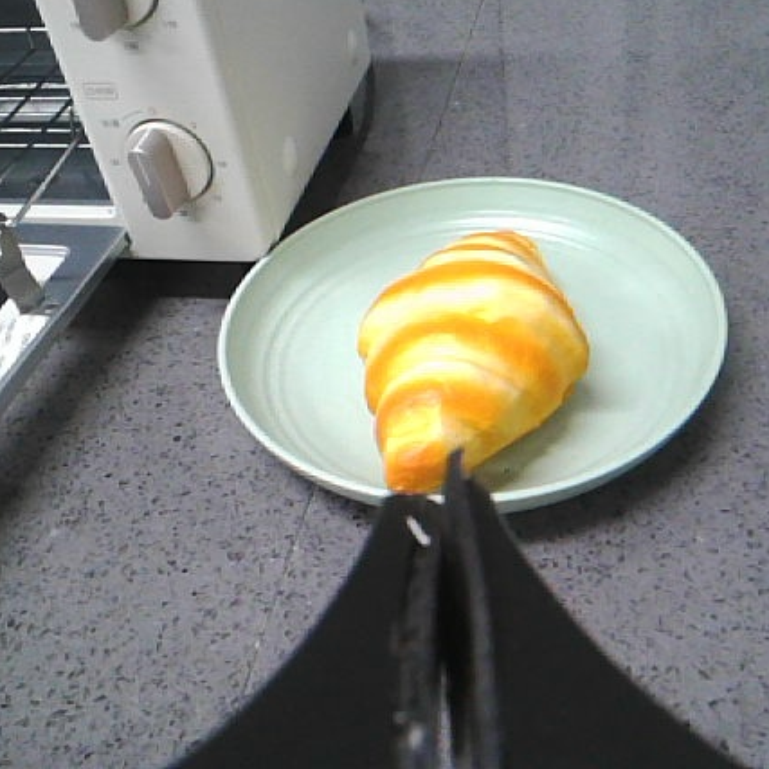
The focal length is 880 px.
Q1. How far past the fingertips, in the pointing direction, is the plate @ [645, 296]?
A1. approx. 25.4 cm

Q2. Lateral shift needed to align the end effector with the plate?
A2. 8.9 cm right

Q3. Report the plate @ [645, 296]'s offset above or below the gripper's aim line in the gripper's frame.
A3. 5.2 cm down

